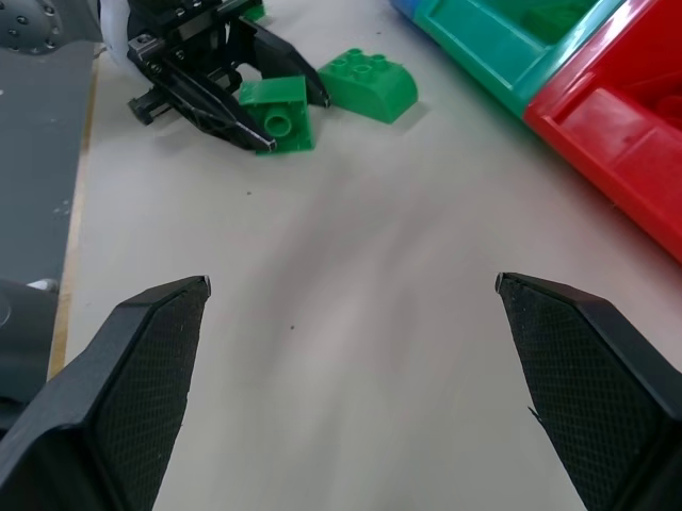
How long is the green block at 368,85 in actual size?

It comes to about 6 centimeters.

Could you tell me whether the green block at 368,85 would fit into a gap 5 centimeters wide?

yes

